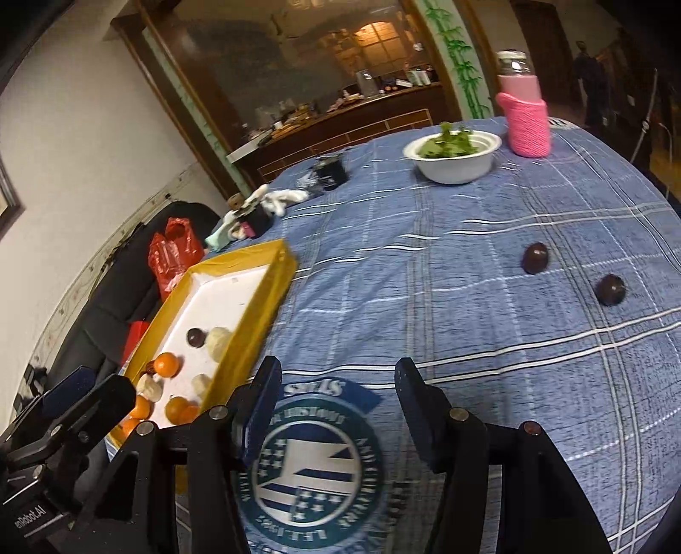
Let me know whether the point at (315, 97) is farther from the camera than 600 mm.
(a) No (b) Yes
b
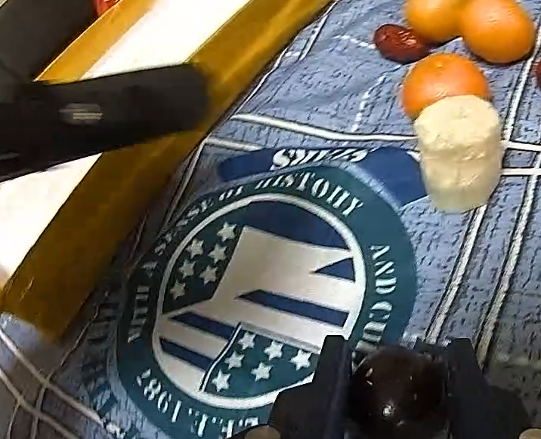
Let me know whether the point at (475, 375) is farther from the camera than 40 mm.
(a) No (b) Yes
b
